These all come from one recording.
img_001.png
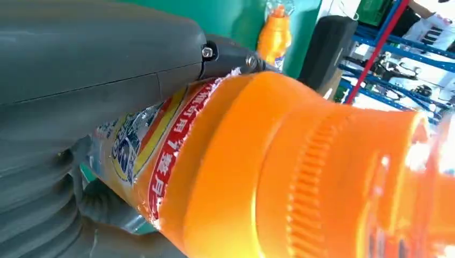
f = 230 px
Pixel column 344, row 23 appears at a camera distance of 28.5 inches.
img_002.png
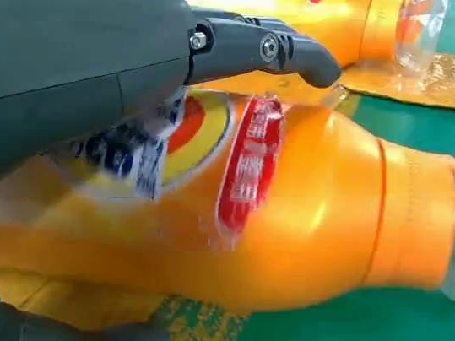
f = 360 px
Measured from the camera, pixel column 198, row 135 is 4.7 inches away.
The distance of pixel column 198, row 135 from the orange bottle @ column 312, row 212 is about 1.7 inches.
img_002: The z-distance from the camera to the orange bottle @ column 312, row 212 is 4.4 inches.
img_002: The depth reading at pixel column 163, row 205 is 4.7 inches.
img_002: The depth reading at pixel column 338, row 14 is 10.0 inches.
